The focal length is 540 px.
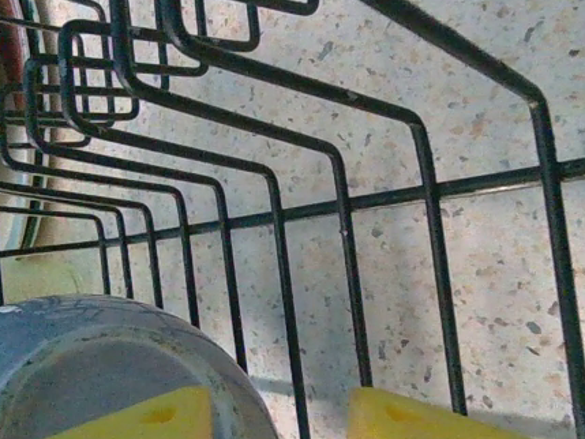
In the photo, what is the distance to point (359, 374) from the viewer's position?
0.16 metres

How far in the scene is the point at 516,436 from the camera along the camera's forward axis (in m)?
0.07

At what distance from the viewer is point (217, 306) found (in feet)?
0.74

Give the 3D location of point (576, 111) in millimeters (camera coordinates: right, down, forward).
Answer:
(63, -24, 121)

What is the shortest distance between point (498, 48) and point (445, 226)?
0.155 ft

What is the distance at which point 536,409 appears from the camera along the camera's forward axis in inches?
5.18

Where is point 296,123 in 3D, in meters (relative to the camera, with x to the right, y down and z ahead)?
(0.001, -0.033, 0.185)

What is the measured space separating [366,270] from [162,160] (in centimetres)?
12.7

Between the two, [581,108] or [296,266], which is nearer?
[581,108]

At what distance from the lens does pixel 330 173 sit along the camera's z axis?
17.5cm

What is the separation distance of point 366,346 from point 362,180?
5.0 centimetres

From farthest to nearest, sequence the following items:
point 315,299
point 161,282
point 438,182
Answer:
1. point 161,282
2. point 315,299
3. point 438,182

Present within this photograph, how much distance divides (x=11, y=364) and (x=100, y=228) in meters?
0.20

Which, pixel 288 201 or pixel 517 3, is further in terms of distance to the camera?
pixel 288 201

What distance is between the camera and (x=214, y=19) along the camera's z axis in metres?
0.21

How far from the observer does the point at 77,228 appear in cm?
33.1

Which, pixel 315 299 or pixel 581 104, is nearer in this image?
pixel 581 104

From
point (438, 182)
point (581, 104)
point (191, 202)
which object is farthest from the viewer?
point (191, 202)

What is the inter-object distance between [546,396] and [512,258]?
34mm

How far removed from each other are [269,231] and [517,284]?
0.301ft

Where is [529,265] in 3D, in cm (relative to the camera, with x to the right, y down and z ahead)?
(5.7, 1.1, 13.1)

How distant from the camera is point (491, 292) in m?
0.14

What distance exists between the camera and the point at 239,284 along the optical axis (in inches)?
8.39
